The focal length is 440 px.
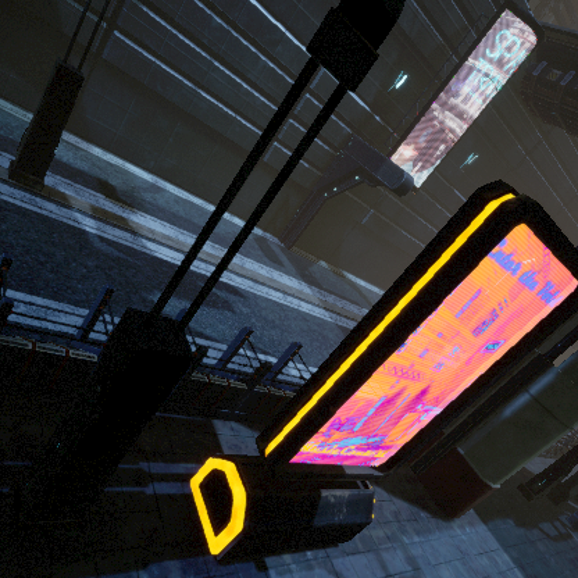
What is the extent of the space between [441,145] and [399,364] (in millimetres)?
10233

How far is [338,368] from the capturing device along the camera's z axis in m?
4.41

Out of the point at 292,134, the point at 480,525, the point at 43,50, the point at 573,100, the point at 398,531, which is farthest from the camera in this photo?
the point at 573,100

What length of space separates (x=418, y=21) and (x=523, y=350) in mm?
14537

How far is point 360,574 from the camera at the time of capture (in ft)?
20.1

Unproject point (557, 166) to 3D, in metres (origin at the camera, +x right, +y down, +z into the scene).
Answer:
(13.61, -6.11, 23.92)

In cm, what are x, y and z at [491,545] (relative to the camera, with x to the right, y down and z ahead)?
(432, 550, 918)

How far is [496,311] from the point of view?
98.1ft

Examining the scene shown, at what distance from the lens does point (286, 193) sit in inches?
715

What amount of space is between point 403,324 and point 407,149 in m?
16.7

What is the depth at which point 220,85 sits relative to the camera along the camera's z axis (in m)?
14.5

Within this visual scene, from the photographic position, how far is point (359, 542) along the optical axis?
6661 mm

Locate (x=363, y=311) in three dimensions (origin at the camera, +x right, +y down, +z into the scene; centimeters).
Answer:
(298, 99, 1817)

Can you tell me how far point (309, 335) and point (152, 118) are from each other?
8434 mm

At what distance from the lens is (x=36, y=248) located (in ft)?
25.4

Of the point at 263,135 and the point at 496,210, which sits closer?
the point at 263,135

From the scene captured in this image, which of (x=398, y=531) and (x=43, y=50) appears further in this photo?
(x=43, y=50)

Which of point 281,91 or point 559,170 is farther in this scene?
point 559,170

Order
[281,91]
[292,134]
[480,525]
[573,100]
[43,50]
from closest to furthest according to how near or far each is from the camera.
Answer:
[480,525], [43,50], [281,91], [292,134], [573,100]

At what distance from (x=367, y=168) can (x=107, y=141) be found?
8722 millimetres

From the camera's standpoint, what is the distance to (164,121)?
14.6 meters

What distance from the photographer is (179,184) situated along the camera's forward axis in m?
16.0

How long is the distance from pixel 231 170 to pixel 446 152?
9.31m
